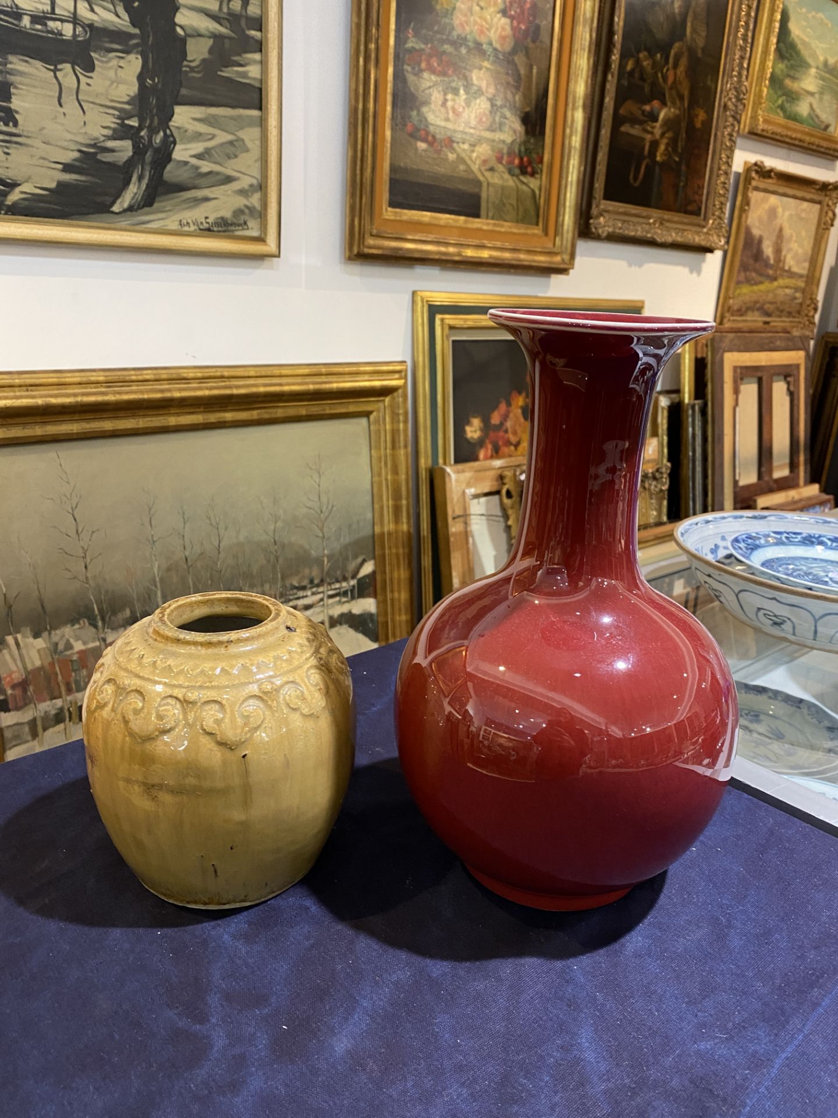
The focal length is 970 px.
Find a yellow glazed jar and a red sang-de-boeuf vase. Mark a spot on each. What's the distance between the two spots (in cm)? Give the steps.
Yellow glazed jar: at (220, 746), depth ≈ 56.4 cm
Red sang-de-boeuf vase: at (570, 650), depth ≈ 57.1 cm
Gap in the image plane ≈ 21.1 cm
Depth gap = 57.1 - 56.4 = 0.7 cm
Distance = sqrt(gap in the image plane^2 + depth gap^2) = sqrt(21.1^2 + 0.7^2) = 21.1 cm
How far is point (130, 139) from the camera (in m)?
0.81
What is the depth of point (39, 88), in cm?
75.6
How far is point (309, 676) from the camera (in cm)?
60.7
